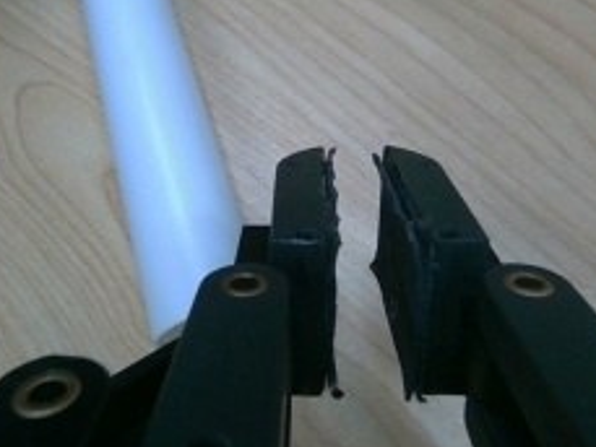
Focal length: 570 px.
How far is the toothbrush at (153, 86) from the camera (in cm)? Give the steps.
Physical size ≈ 2.3 cm
Edge pixels: (103, 98), (195, 78)
Apparent size = √((195 − 103)² + (98 − 78)²) = 94 px
Depth = focal length × physical size ÷ apparent size = 570 × 2.3 ÷ 94 = 13.9 cm
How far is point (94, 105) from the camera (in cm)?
16.2
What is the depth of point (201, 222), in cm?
12.3
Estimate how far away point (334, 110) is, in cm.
15.5
